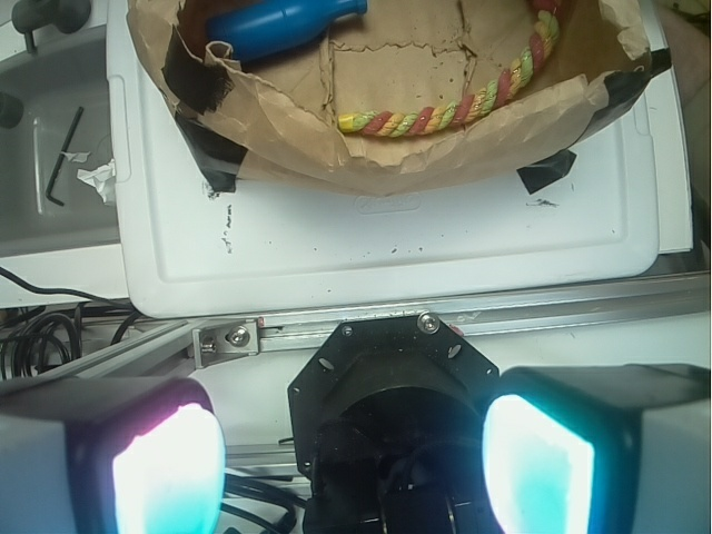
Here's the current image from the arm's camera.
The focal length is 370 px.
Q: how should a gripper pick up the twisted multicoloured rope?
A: pinch it around its middle and lift gently
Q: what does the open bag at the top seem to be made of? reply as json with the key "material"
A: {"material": "brown paper"}
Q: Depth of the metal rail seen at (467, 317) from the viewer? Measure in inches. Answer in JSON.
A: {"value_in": 11.3}
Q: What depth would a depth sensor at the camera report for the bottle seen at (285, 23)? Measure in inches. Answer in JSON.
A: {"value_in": 9.8}
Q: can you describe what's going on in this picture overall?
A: it's a view looking down at a cluttered work area, with an open container holding a couple of items resting on a white plastic surface. below that there's a metal frame, a black mount and some loose cables. two glowing gripper fingers poke in from the bottom corners.
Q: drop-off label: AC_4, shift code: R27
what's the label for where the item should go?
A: AC_4
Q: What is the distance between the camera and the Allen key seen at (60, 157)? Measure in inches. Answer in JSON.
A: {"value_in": 12.7}
